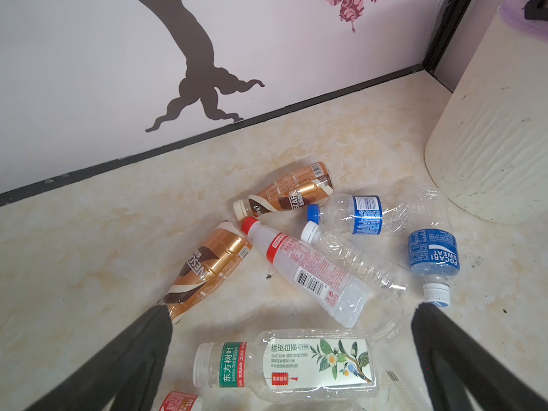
tcp to the hibiscus-label bottle along the approach axis, how far
Roughly 10.4 cm
Is the hibiscus-label bottle left or right of the gripper, and by how much?
1.0 cm to the right
how far is the hibiscus-label bottle off the gripper line vertically in the hand cam
21.5 cm down
